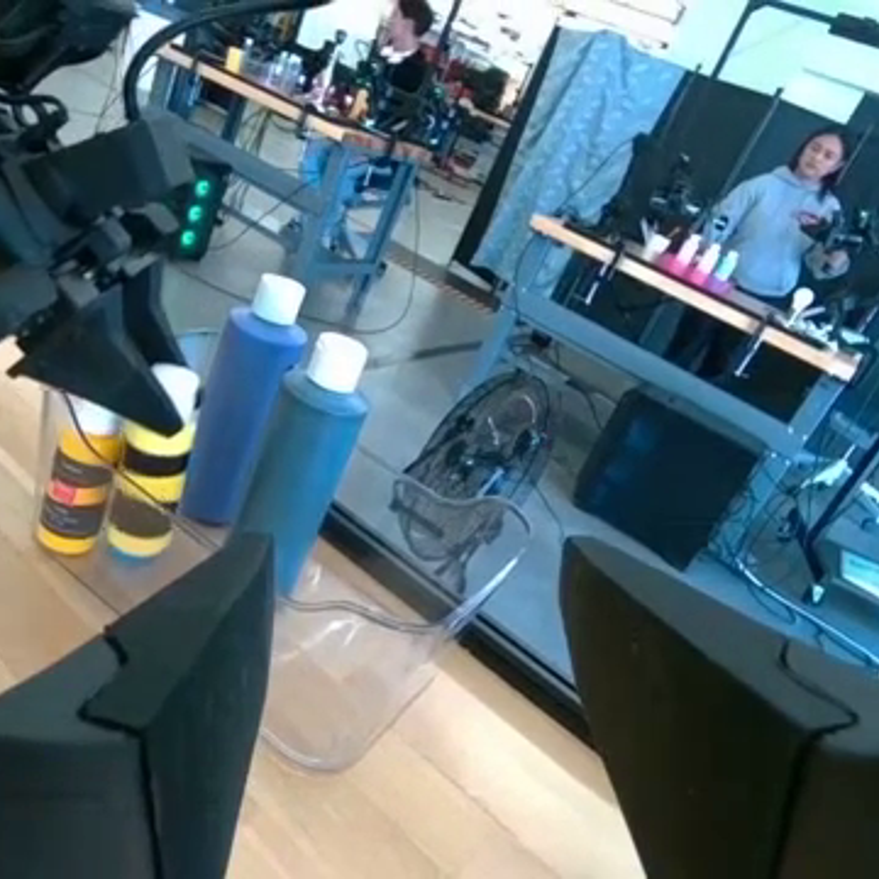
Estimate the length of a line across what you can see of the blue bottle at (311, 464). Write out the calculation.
Actual size ≈ 4.1 cm
Edge pixels: (265, 448), (341, 475)
Size in the image = √((341 - 265)² + (475 - 448)²) = 81 px
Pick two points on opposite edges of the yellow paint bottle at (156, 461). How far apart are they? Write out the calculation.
Actual size ≈ 3.2 cm
Edge pixels: (122, 454), (184, 468)
Size in the image = √((184 - 122)² + (468 - 454)²) = 64 px
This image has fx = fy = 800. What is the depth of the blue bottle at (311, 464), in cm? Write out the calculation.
Distance from the camera = focal length × actual size / size in the image = 800 × 4.1 / 81 = 40.5 cm
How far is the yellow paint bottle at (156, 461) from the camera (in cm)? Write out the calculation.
Distance from the camera = focal length × actual size / size in the image = 800 × 3.2 / 64 = 40.0 cm
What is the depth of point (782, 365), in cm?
277.7
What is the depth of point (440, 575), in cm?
52.8
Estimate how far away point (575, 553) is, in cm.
10.4
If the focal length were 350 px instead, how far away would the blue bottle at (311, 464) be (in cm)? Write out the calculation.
Distance from the camera = focal length × actual size / size in the image = 350 × 4.1 / 81 = 17.7 cm
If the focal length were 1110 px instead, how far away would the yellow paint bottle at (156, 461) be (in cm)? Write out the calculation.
Distance from the camera = focal length × actual size / size in the image = 1110 × 3.2 / 64 = 55.5 cm
